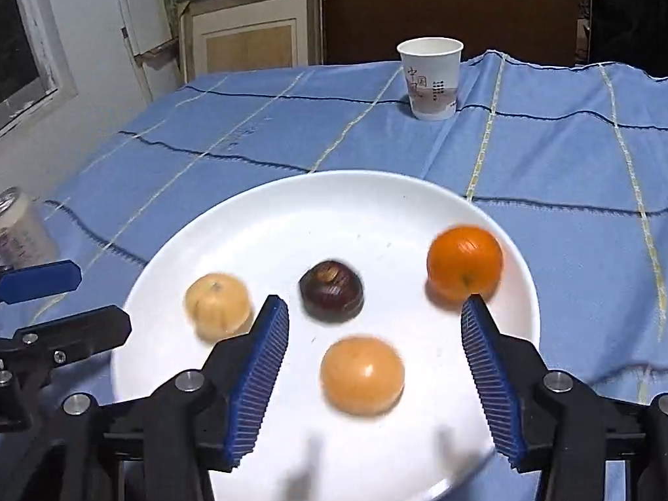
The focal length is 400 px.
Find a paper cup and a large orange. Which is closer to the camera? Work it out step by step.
Paper cup: at (430, 58), depth ~ 40.3 cm
Large orange: at (463, 262), depth ~ 22.4 cm
Comparison: 22.4 < 40.3
Closer to the camera: large orange
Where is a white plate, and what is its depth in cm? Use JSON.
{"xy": [325, 472], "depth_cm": 16.6}
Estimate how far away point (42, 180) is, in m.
1.02
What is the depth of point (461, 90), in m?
0.50
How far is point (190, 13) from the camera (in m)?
1.37
